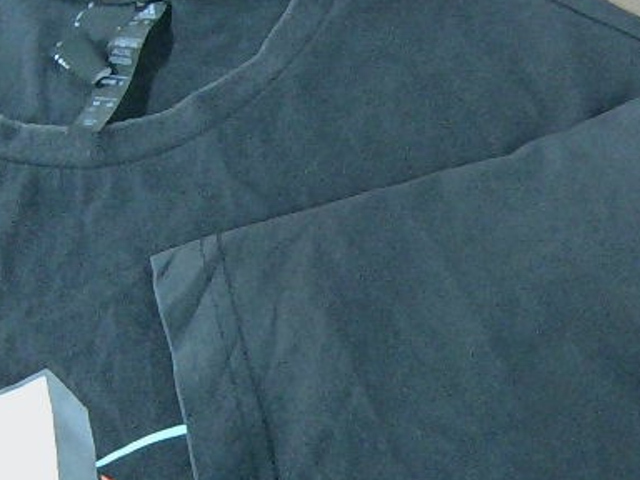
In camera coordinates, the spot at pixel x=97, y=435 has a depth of 26.4 centimeters.
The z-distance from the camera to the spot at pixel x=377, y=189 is 27.1 centimeters.
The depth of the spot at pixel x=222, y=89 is 29.0 centimeters.
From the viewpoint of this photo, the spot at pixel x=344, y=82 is 28.4 centimeters away.
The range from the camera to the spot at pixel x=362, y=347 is 25.1 centimeters.
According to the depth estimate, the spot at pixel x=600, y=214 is 24.8 centimeters from the camera.
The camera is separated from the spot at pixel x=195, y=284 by 26.9 centimeters.
